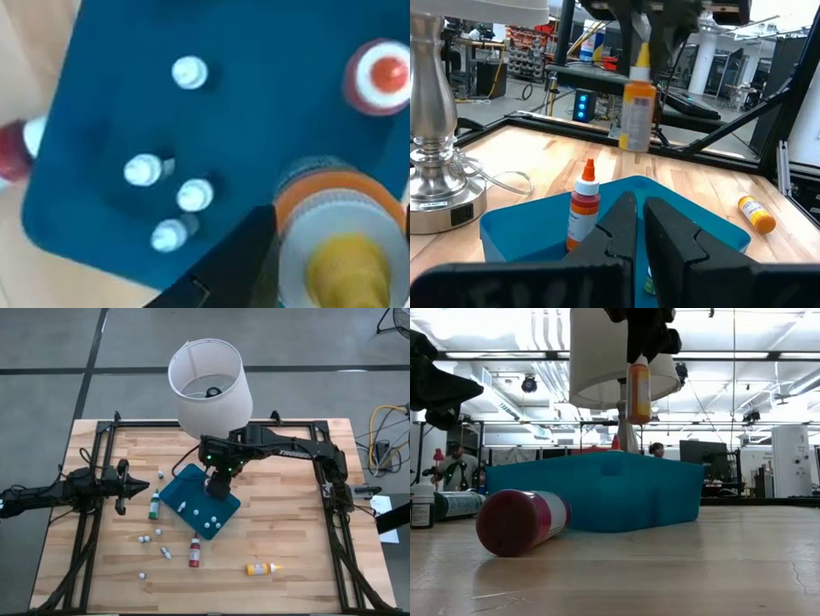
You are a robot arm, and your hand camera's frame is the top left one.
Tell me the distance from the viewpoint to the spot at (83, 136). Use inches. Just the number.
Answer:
12.8
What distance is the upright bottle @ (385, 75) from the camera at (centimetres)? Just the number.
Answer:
21.2
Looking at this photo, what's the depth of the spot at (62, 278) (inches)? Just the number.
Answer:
14.5
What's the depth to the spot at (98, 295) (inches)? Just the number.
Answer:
14.3
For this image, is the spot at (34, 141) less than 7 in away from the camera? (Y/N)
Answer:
N
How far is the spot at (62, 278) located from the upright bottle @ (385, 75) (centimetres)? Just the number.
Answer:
25.4
